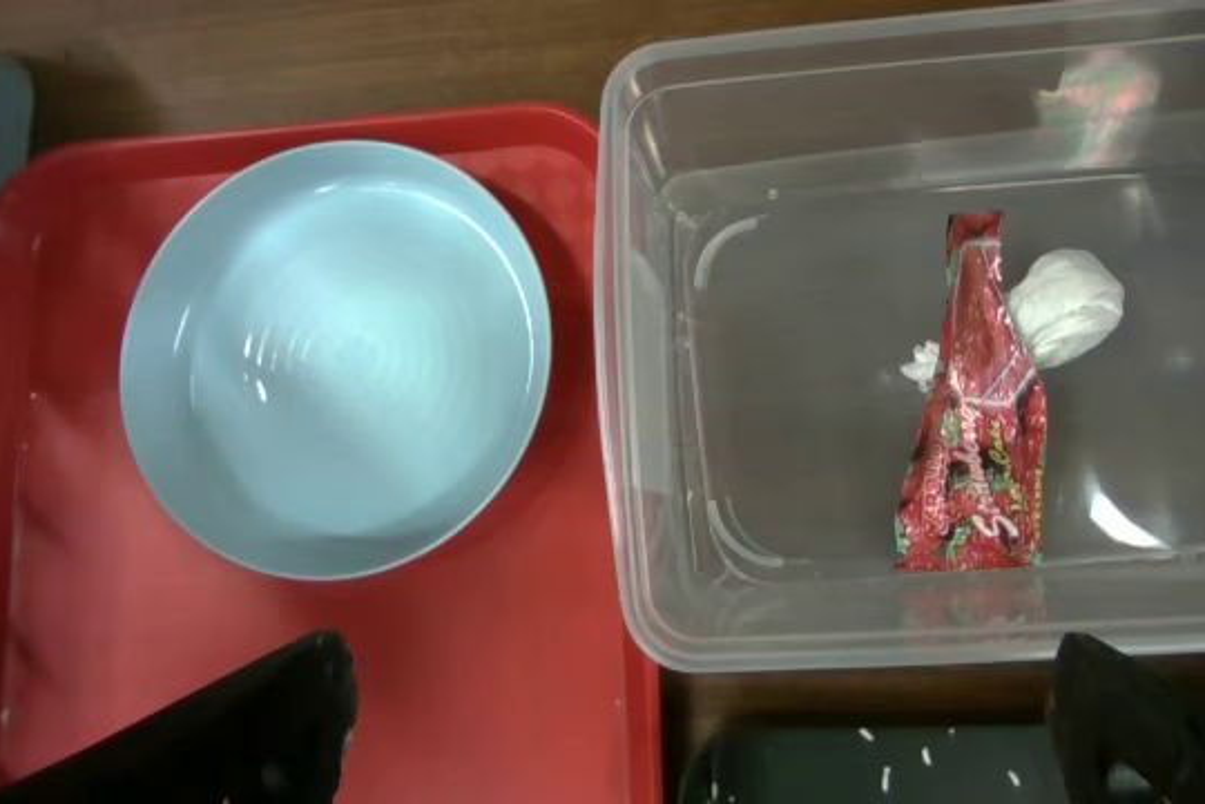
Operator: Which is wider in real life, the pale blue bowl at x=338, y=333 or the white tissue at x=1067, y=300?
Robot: The pale blue bowl.
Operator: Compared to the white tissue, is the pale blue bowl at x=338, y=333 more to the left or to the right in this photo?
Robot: Left.
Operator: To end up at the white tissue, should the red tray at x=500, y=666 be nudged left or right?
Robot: Right.
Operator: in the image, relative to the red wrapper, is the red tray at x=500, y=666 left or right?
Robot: Left.
